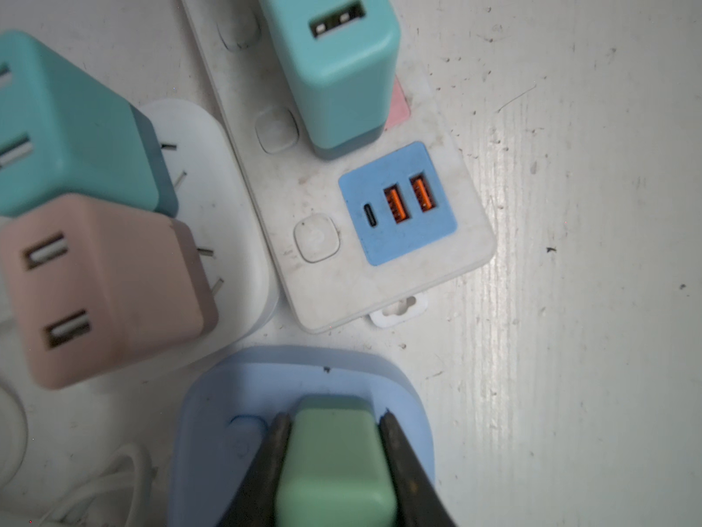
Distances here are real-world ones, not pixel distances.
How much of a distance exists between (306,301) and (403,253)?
0.037 metres

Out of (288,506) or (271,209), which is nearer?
(288,506)

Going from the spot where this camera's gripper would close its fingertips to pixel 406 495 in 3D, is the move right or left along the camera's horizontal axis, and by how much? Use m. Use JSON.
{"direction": "right", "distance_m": 0.018}

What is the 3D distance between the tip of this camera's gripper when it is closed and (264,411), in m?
0.024

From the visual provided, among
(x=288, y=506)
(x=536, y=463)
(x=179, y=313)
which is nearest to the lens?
(x=288, y=506)

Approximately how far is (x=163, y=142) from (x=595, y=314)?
0.185m

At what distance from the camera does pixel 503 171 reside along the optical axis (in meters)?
0.132

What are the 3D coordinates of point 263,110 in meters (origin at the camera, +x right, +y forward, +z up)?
(-0.032, 0.103, 0.051)

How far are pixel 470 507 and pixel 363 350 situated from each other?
0.251 feet

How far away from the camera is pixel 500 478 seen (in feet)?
0.431

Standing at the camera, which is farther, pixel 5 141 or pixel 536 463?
pixel 536 463

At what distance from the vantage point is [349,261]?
10.2cm

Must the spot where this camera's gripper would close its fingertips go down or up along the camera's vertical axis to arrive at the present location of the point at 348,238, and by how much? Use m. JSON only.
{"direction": "up", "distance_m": 0.057}

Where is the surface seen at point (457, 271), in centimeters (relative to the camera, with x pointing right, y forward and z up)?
(3.6, 10.3, -0.2)

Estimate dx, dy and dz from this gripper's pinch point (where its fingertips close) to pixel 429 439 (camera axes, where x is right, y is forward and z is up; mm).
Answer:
(33, 10, -8)

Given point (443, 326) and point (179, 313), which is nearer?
point (179, 313)

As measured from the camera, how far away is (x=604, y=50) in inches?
5.20

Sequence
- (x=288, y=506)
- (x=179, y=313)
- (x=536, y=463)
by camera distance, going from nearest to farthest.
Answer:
(x=288, y=506), (x=179, y=313), (x=536, y=463)

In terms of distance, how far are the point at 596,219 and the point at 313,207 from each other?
0.121m

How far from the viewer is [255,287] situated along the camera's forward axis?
10.3cm

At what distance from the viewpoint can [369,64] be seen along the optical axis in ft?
0.200

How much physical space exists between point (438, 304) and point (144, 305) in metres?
0.108

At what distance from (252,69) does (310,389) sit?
0.352 ft

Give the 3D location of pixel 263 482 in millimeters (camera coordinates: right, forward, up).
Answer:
(-20, 66, -46)

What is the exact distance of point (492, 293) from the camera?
13.2 cm

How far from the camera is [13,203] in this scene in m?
0.066

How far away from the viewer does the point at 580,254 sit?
0.132 metres
